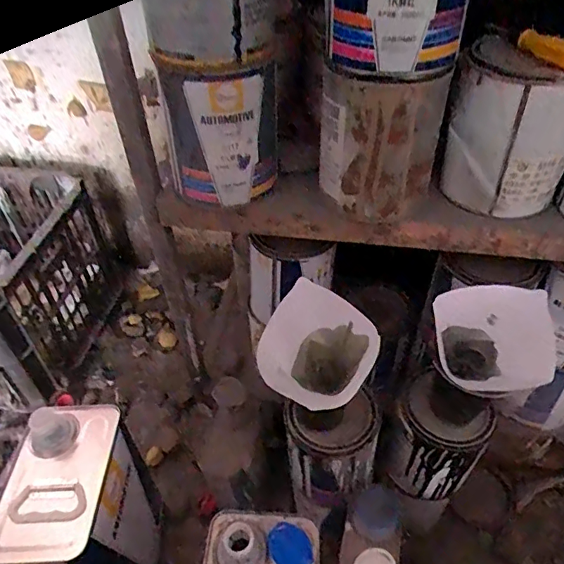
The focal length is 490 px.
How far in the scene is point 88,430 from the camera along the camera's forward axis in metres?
0.55

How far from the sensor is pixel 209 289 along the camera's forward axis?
1.11 meters

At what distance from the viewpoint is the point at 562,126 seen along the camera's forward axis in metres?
0.40

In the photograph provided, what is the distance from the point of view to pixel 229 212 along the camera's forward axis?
497mm

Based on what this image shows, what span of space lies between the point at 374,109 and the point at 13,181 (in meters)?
0.71

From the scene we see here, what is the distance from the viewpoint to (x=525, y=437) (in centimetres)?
68.2

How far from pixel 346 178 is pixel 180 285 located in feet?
2.26

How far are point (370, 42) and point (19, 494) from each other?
53.8 cm

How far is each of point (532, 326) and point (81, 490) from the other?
49.4 centimetres

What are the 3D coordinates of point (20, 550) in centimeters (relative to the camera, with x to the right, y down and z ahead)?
(-24.7, 25.3, 45.8)

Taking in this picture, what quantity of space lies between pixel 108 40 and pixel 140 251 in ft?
2.25

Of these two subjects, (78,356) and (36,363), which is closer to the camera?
(36,363)

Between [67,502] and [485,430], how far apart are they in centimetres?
44.8

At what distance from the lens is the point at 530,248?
45.9 cm

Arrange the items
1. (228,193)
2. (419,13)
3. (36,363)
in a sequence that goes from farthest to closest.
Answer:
(36,363) → (228,193) → (419,13)

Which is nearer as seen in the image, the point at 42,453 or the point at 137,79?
the point at 137,79

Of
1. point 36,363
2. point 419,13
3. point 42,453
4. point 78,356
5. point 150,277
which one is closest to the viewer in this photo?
point 419,13

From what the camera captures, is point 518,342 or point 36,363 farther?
point 36,363

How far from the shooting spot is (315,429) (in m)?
0.54

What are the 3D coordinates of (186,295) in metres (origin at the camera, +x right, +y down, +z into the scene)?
(-0.212, 0.029, 1.080)

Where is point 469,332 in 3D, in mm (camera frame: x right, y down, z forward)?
(195, 53, 506)

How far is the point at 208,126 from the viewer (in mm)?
426

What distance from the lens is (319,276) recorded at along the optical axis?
600 mm
